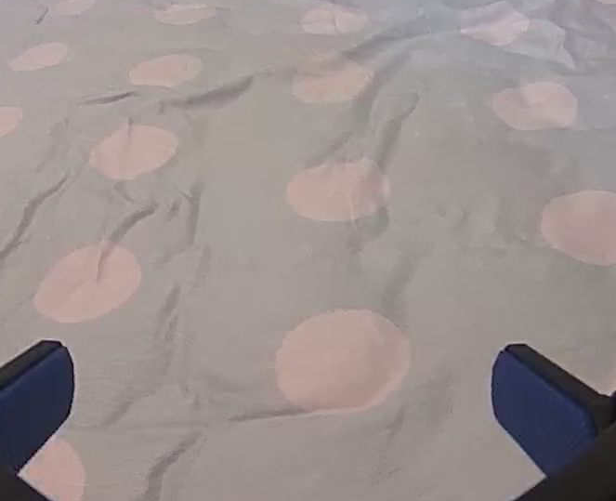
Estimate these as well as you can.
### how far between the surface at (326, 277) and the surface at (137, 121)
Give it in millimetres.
251 mm.

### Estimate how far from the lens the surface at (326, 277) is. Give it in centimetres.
40.0 cm.

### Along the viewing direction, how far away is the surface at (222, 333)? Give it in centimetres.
37.9 cm.

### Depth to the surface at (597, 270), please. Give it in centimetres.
38.0 cm.

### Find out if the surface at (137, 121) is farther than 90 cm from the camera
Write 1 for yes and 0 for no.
0

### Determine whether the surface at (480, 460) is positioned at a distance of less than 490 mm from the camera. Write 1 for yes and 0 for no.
1

